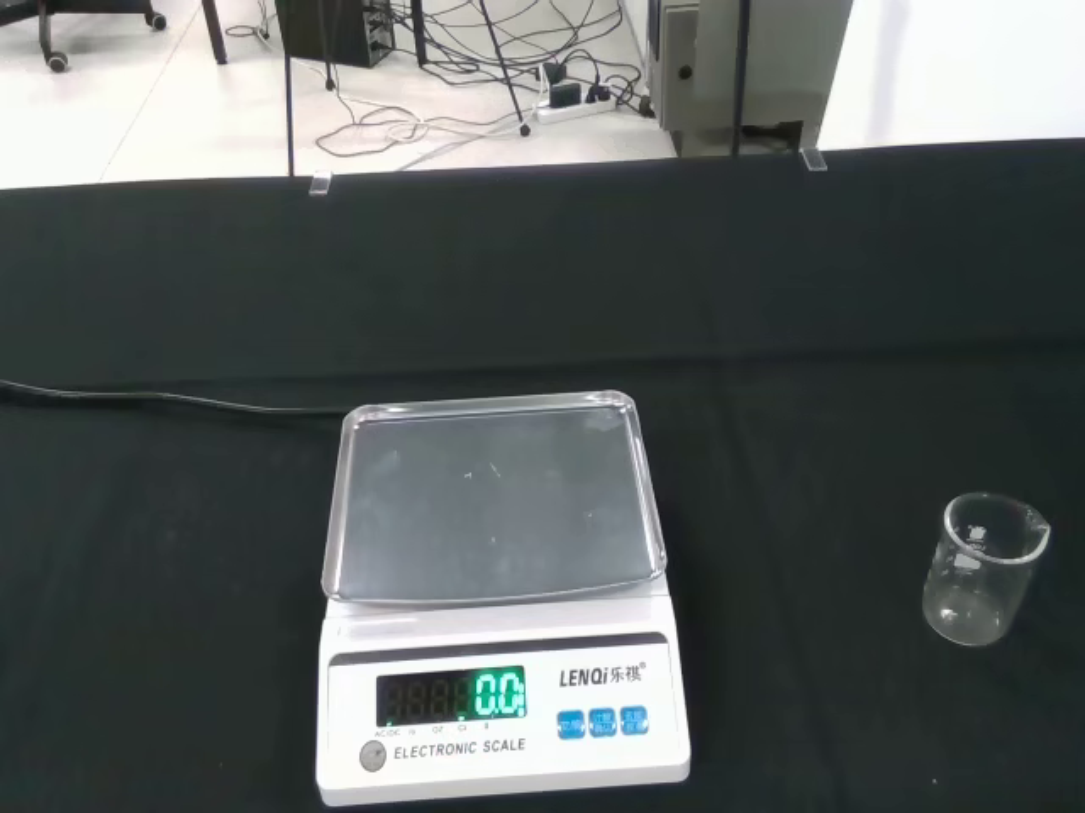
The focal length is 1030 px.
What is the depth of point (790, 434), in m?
0.742
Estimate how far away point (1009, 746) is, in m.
0.553
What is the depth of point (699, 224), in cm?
96.7
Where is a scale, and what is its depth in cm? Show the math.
Position in the image: (499, 639)
Edge pixels: (328, 608), (667, 583)
Apparent size = sqrt((667 - 328)^2 + (608 - 583)^2) = 340 px
Actual size ≈ 18.2 cm
Distance = focal length * actual size / apparent size = 1030 * 18.2 / 340 = 55.1 cm
